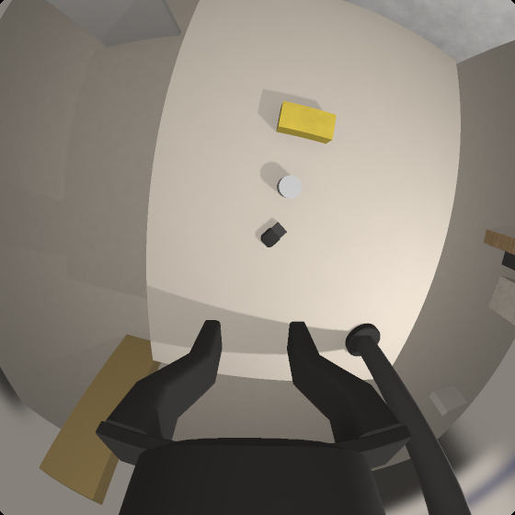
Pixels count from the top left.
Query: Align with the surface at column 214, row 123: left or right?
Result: left
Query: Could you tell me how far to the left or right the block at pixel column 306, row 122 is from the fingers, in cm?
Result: right by 8.3cm
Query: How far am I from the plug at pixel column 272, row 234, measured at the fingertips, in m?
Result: 0.290m
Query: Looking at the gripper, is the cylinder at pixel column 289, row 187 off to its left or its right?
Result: right
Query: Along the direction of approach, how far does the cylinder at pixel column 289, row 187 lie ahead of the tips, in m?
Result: 0.268m
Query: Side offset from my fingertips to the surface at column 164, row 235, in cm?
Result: left by 17.8cm
